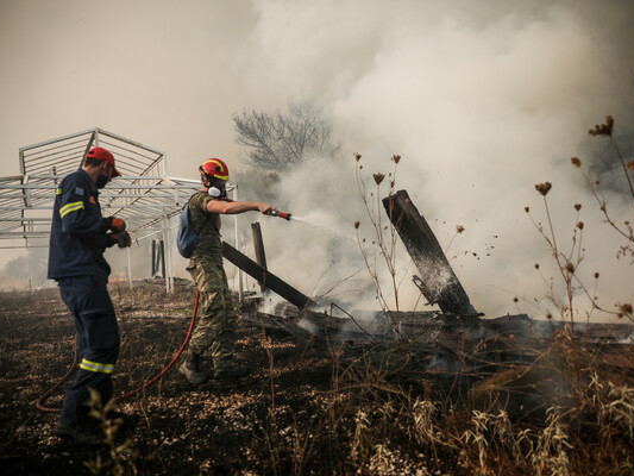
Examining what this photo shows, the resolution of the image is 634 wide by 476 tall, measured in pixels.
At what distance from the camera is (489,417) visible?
94.2 inches

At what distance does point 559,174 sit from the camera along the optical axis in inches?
308

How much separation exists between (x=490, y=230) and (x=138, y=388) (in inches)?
249

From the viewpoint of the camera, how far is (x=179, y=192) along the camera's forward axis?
32.1 feet

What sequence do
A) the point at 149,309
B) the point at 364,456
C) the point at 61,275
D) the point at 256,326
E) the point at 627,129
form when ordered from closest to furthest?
the point at 364,456, the point at 61,275, the point at 256,326, the point at 149,309, the point at 627,129

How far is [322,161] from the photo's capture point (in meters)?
21.8

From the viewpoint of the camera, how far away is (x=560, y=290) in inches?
236

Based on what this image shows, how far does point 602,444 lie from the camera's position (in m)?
2.09

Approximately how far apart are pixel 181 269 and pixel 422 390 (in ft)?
84.9

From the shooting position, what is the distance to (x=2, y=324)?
8582mm

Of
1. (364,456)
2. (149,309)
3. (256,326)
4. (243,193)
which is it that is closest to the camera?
(364,456)

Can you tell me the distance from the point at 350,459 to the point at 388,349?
1.46 m

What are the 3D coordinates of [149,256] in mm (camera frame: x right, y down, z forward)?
(-13933, 1523, 31240)

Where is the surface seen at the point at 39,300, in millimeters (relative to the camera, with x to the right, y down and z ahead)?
(-10024, 2255, 13620)

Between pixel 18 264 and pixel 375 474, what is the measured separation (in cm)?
4748

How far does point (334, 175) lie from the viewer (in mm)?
18870

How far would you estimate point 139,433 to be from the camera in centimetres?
279

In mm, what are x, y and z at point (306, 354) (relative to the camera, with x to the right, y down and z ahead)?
(-130, 1409, 4564)

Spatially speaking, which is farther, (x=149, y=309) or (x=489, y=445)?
(x=149, y=309)

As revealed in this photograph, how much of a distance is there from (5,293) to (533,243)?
21.8 m

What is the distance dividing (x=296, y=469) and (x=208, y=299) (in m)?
2.04

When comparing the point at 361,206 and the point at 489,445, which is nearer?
the point at 489,445

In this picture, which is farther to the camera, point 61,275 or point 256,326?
point 256,326
